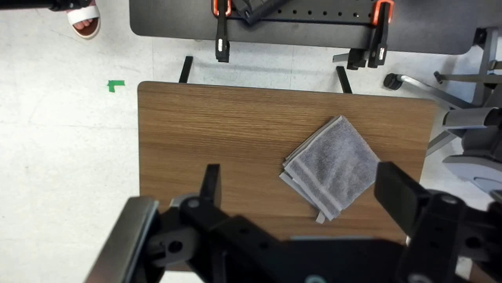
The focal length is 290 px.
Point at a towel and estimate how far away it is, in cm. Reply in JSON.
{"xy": [330, 166], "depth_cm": 61.4}
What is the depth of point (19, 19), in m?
1.175
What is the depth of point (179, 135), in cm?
60.1
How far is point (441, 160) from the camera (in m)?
1.325
